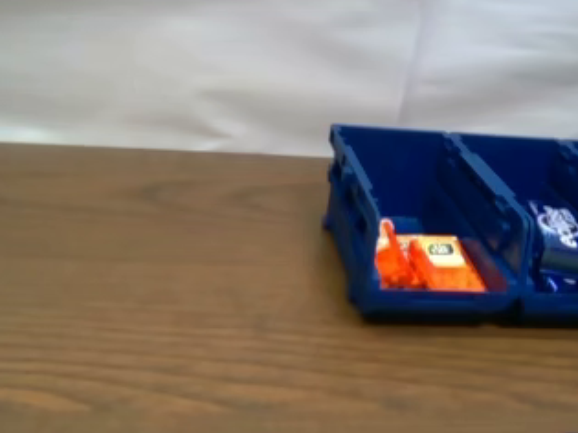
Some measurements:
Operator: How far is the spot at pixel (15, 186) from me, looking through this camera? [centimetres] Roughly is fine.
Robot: About 51 cm.
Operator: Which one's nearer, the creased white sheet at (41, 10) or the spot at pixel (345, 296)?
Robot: The spot at pixel (345, 296).
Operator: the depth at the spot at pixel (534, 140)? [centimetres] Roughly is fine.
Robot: About 51 cm.
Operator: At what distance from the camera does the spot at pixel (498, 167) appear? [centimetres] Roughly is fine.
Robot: About 52 cm.
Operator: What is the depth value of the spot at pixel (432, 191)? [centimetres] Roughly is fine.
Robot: About 50 cm.
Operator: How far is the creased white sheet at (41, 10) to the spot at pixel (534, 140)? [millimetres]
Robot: About 443 mm.
